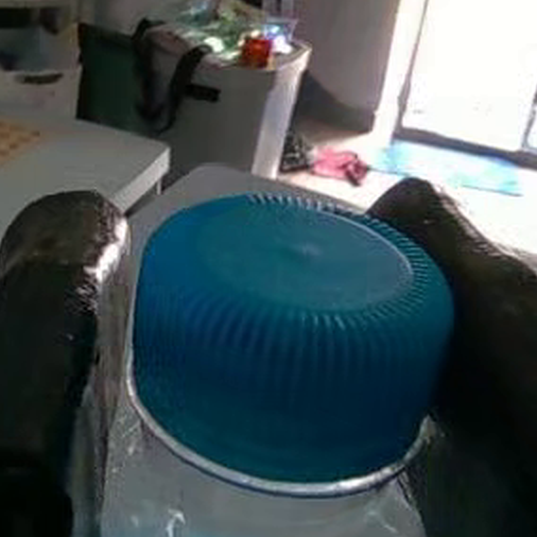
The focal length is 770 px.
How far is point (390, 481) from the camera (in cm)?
7.6
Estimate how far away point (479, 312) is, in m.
0.07
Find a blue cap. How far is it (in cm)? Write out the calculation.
Pixel: (295, 318)
Edges: (137, 307), (438, 375)
Size in pixels = sqrt((438 - 137)^2 + (375 - 307)^2) = 309 px
Real size: about 2.8 cm
Depth = focal length * real size / size in pixels = 770 * 2.8 / 309 = 7.0 cm
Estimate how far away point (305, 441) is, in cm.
6.8
